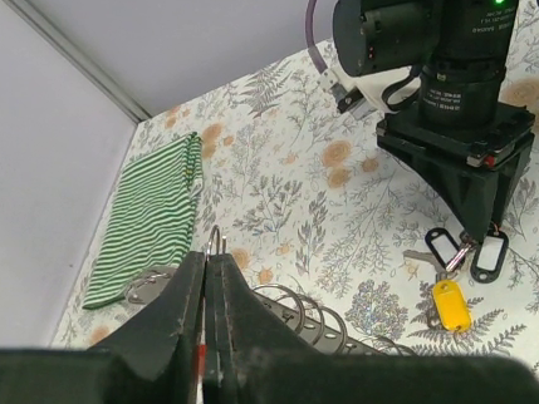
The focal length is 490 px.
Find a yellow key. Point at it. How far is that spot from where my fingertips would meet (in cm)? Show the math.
Where the fingertips would meet: at (202, 264), depth: about 14.9 cm
Yellow key: at (451, 304), depth: about 40.2 cm
Forward = object depth - fingertip depth = 40.2 - 14.9 = 25.3 cm
Right of the fingertips: about 20.0 cm
Down from the fingertips: about 6.5 cm
Straight-line distance = sqrt(forward^2 + right^2 + down^2) = sqrt(25.3^2 + 20.0^2 + 6.5^2) = 32.9 cm
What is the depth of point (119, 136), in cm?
100.4
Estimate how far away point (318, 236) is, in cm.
53.9
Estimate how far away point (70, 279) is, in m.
0.83
